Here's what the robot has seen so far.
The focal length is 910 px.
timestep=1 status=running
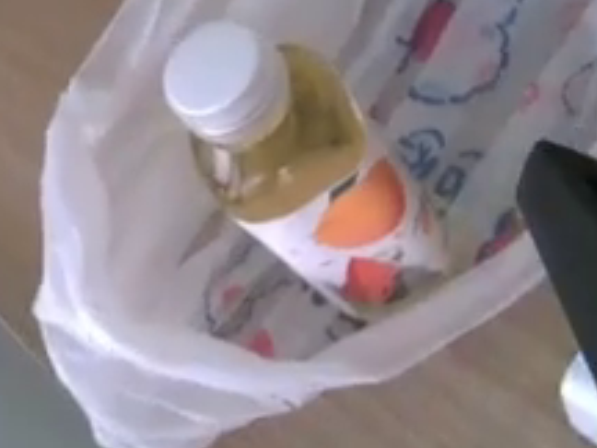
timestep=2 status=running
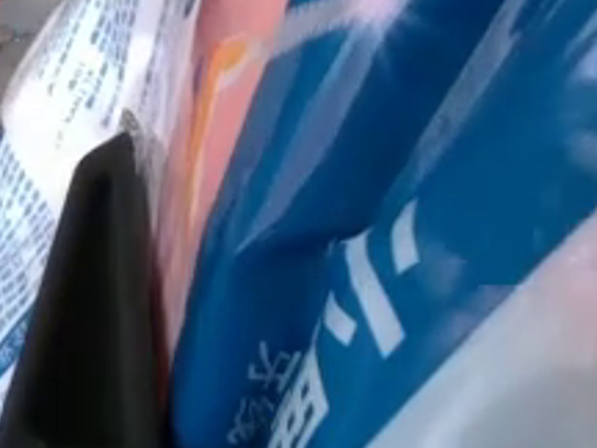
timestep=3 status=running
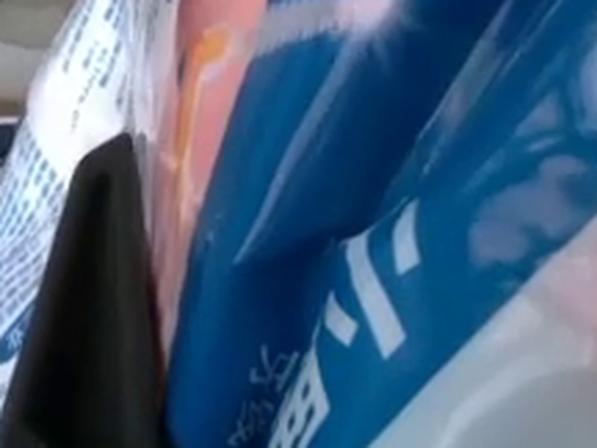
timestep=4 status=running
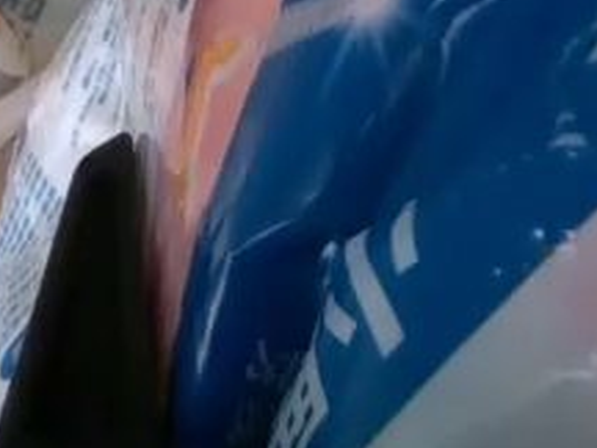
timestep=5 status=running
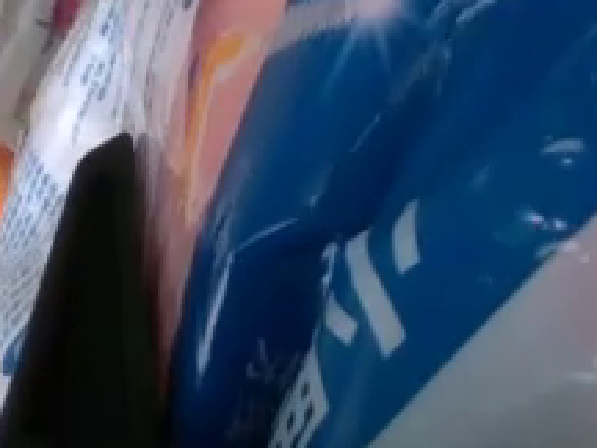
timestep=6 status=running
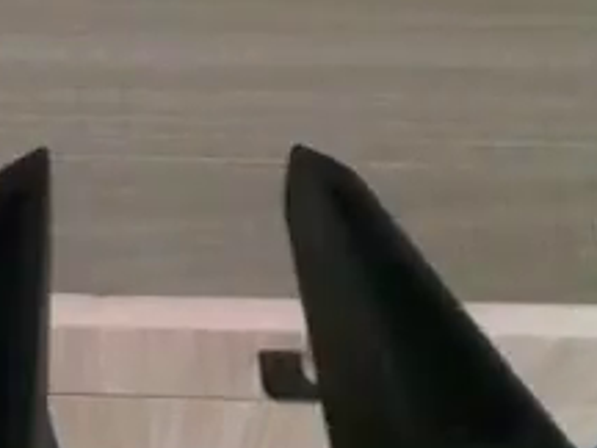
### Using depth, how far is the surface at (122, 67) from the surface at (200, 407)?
21.6 cm.

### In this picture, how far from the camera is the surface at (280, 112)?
41.7 cm.

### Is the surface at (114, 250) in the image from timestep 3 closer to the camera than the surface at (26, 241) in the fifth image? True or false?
True.

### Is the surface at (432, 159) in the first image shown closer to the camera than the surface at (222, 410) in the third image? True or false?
False.

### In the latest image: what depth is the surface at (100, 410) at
52.6 cm.

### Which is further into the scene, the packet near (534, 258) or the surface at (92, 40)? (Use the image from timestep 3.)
The surface at (92, 40).

